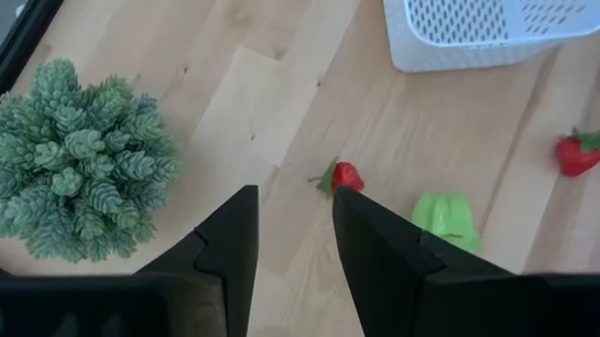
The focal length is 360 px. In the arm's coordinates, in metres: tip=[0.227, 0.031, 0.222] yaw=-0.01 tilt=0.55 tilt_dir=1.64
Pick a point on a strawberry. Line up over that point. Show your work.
Strawberry: at (347, 174)
Going straight down, the gripper lands at: (289, 210)
Offset right in the image ≈ 0.051 m
Offset up in the image ≈ 0.031 m
Image right, in the arm's axes = (cos(yaw), sin(yaw)) = (cos(-0.01), sin(-0.01)) = (1.000, -0.010)
Image up, in the arm's axes = (-sin(yaw), cos(yaw)) = (0.010, 1.000)
Move = offset right × image right + offset up × image up = 0.051 × (1.000, -0.010) + 0.031 × (0.010, 1.000) = (0.051, 0.030) m
Target = tip + move = (0.227, 0.031) + (0.051, 0.030) = (0.278, 0.061) m
Length of the move = √(0.051² + 0.030²) = 0.059 m
Lined up to begin with (within 0.02 m)? 0.059 ≥ 0.02, so no
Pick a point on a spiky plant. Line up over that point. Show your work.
Spiky plant: at (68, 159)
Going straight down, the gripper lands at: (289, 210)
Offset right in the image ≈ -0.146 m
Offset up in the image ≈ 0.033 m
Image right, in the arm's axes = (cos(yaw), sin(yaw)) = (cos(-0.01), sin(-0.01)) = (1.000, -0.010)
Image up, in the arm's axes = (-sin(yaw), cos(yaw)) = (0.010, 1.000)
Move = offset right × image right + offset up × image up = -0.146 × (1.000, -0.010) + 0.033 × (0.010, 1.000) = (-0.146, 0.034) m
Target = tip + move = (0.227, 0.031) + (-0.146, 0.034) = (0.081, 0.065) m
Length of the move = √((-0.146)² + 0.034²) = 0.150 m
Lined up to begin with (within 0.02 m)? 0.150 ≥ 0.02, so no
